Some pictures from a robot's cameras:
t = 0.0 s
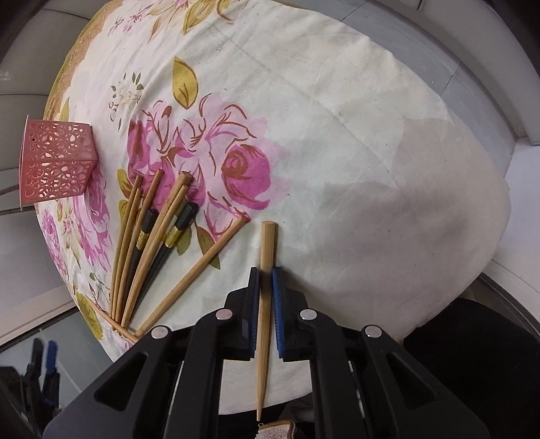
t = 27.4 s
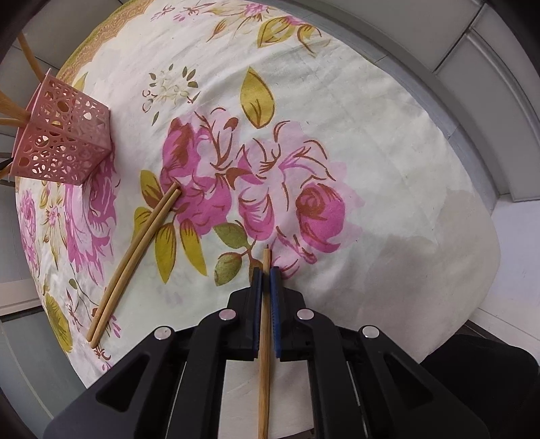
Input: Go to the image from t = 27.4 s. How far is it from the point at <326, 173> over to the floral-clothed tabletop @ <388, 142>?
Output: 5.0 cm
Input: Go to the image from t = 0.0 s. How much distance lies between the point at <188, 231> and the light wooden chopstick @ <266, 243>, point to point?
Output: 6.0 cm
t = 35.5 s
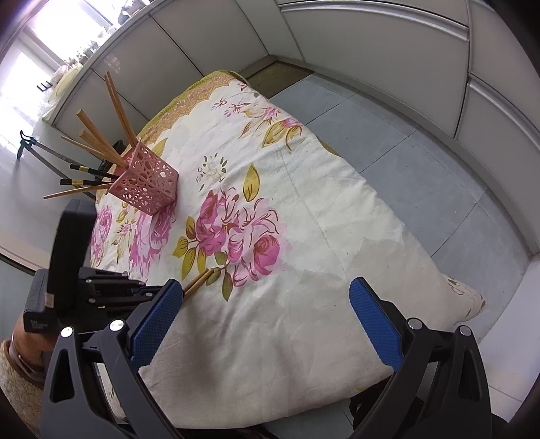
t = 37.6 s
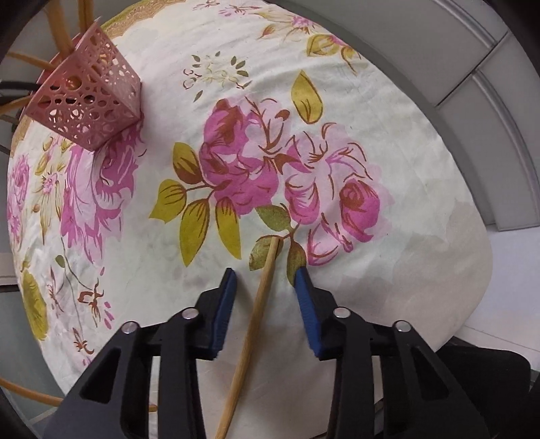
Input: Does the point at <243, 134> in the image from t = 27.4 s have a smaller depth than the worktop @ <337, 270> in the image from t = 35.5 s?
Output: Yes
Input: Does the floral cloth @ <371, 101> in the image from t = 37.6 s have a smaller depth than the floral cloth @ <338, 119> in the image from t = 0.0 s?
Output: No
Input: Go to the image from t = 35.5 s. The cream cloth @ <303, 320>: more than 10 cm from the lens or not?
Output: Yes
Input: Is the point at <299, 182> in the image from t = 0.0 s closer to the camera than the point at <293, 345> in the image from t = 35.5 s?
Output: Yes
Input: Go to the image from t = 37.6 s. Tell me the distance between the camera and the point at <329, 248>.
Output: 12.6 cm
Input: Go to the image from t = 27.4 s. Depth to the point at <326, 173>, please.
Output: 12.1 cm
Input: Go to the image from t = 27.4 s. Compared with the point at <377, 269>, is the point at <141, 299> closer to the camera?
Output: No
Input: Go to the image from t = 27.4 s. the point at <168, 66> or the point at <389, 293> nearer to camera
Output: The point at <389, 293>
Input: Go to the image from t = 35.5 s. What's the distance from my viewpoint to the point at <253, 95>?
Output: 35.2 cm
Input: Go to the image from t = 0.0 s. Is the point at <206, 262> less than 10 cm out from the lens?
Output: No
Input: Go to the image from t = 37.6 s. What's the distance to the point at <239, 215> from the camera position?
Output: 13.2 cm
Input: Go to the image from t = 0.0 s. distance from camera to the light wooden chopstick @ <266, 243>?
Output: 12.1 cm
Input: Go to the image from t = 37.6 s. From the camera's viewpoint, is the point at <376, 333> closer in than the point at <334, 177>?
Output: Yes
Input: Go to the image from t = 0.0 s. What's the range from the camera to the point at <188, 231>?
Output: 14.1 cm
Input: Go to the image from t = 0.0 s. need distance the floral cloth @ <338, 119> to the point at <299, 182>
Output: 4.1 cm
